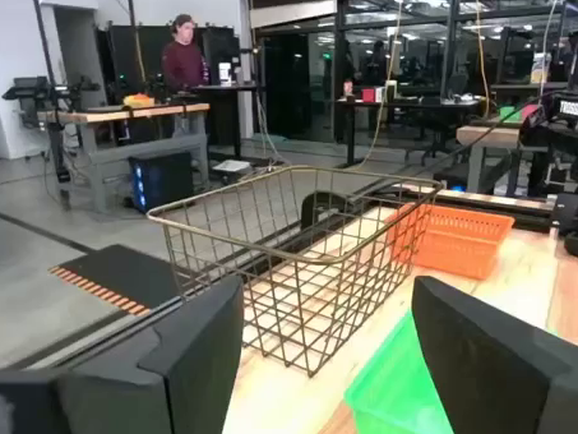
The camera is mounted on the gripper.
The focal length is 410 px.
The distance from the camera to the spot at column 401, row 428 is 0.2 m.
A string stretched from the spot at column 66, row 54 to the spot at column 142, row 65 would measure 1.7 m.
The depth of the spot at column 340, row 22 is 4.1 m.
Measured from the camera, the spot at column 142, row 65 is 3.8 m away.
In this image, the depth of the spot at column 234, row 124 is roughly 4.4 m.
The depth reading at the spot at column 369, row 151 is 4.2 m.
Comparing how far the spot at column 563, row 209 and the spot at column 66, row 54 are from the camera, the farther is the spot at column 66, row 54.
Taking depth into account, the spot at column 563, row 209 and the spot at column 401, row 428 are 0.6 m apart.
